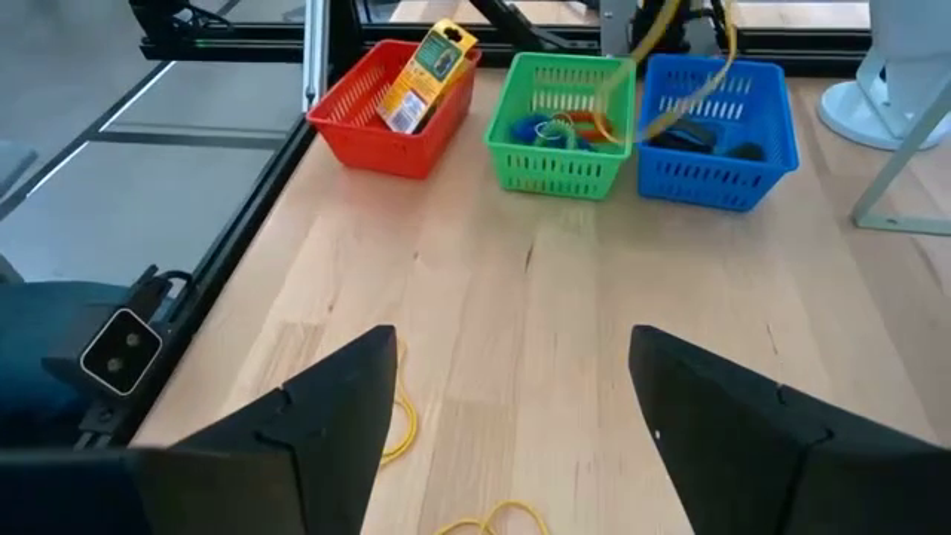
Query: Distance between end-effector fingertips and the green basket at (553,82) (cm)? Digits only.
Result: 42
